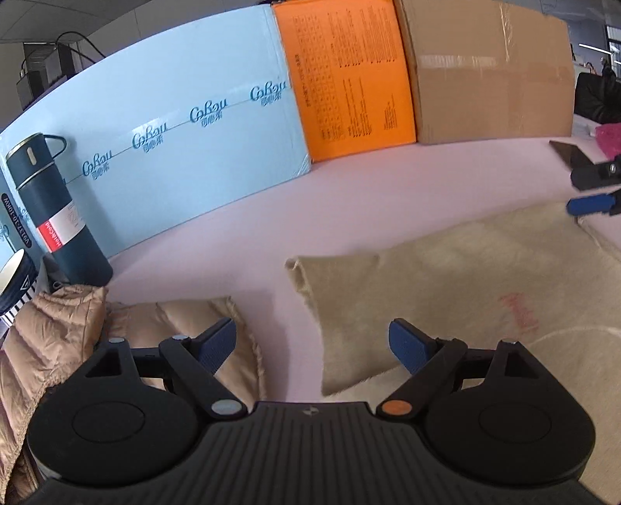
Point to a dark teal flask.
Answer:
(54,209)

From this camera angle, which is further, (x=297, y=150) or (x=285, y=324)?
(x=297, y=150)

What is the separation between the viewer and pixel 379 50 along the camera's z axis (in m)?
0.371

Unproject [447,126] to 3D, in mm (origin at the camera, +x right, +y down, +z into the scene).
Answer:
(230, -216, 420)

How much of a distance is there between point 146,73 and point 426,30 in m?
0.406

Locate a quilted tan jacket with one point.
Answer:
(43, 342)

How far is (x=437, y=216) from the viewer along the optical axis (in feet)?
0.921

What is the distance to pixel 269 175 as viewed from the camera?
1.368ft

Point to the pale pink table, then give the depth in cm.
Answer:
(387, 187), 35.7 cm

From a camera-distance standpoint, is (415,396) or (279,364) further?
(279,364)

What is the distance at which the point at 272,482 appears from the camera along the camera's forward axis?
0.125ft

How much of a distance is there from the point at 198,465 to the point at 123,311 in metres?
0.216

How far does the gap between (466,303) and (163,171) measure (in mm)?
385

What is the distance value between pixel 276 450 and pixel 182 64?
40.5 cm

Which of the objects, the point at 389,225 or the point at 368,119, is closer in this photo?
the point at 389,225

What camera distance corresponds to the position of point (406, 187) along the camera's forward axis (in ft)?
1.133

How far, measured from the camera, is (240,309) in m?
0.236

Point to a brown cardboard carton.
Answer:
(489, 74)

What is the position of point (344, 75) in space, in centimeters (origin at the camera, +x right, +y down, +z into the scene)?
(5.3, -28.0, 39.6)

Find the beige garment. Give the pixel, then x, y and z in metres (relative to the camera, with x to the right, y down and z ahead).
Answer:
(486,280), at (0.130, 0.020, 0.189)

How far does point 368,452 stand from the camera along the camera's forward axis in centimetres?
4.6

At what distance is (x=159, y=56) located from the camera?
0.273m
